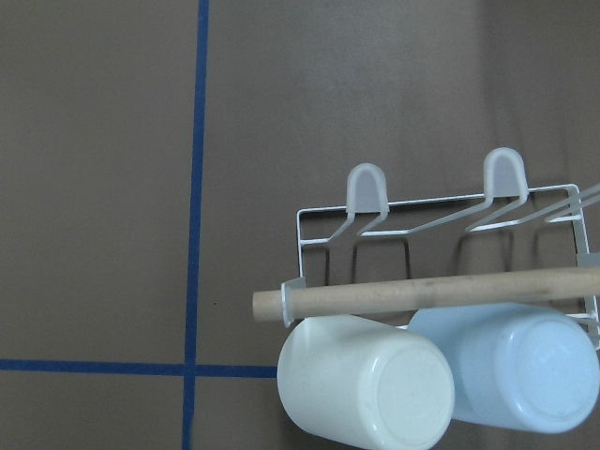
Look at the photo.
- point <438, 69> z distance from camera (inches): 14.9
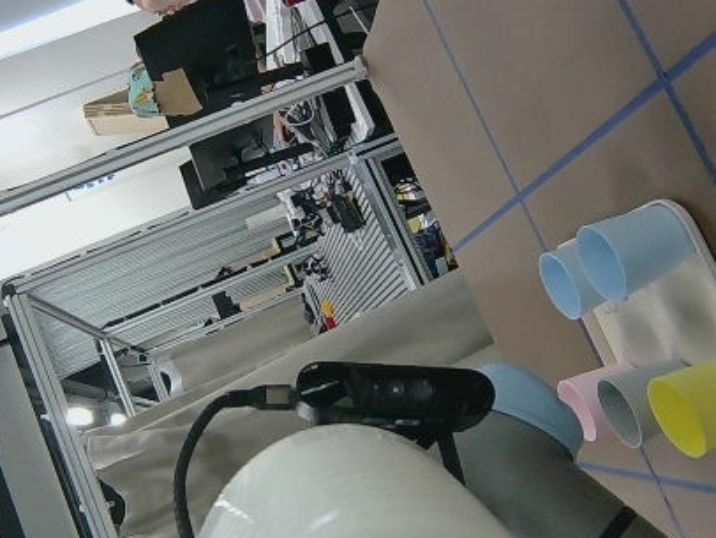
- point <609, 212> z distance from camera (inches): 35.0
